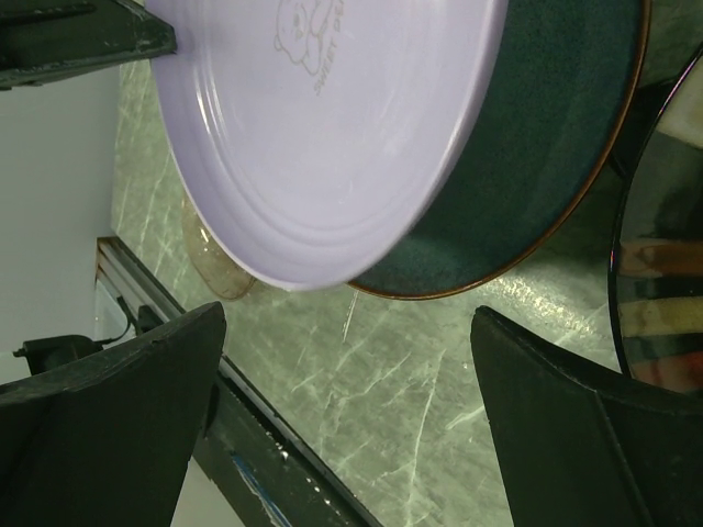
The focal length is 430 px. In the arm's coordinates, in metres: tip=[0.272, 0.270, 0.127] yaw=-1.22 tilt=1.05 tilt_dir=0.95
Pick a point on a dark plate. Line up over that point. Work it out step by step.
Dark plate: pixel (572, 54)
Spot straight below the gripper: (440, 296)
Gap right in the picture ≈ 0.049 m
Gap up in the picture ≈ 0.093 m
Picture right, in the arm's axes = (cos(yaw), sin(yaw)) = (cos(-1.22), sin(-1.22)) = (0.344, -0.939)
Picture up, in the arm's axes = (-sin(yaw), cos(yaw)) = (0.939, 0.344)
Move = gap right × picture right + gap up × picture up = 0.049 × (0.344, -0.939) + 0.093 × (0.939, 0.344) = (0.104, -0.014) m
Target = tip + move = (0.272, 0.270) + (0.104, -0.014) = (0.376, 0.256) m
Length of the move = √(0.104² + (-0.014)²) = 0.105 m
Lined up before moving (within 0.02 m)? 0.105 ≥ 0.02, so no
